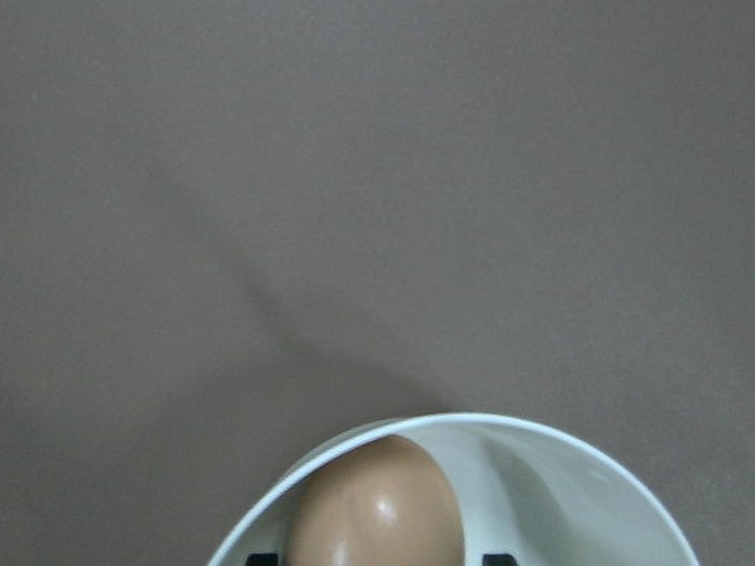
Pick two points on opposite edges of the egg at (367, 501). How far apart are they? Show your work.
Physical size ≈ 3.8 cm
Endpoints: (299, 501), (456, 501)
Size in the image = 456 - 299 = 157 px
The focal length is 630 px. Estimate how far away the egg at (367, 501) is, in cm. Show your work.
Depth = focal length * physical size / size in the image = 630 * 3.8 / 157 = 15.2 cm
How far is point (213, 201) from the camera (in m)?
0.175
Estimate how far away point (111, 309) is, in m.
0.170
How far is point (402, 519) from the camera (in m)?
0.143
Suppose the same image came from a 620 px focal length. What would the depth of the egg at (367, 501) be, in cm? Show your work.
Depth = focal length * physical size / size in the image = 620 * 3.8 / 157 = 15.0 cm
